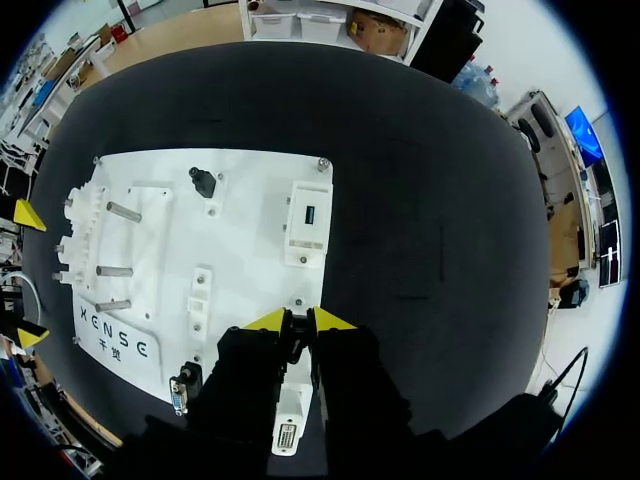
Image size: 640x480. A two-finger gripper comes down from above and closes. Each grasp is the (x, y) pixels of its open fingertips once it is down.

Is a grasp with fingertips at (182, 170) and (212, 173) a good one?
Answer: No

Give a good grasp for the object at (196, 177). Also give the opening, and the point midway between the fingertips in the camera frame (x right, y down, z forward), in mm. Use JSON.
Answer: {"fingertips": [[193, 188], [228, 189]], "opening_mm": 31, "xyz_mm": [-74, -34, 145]}

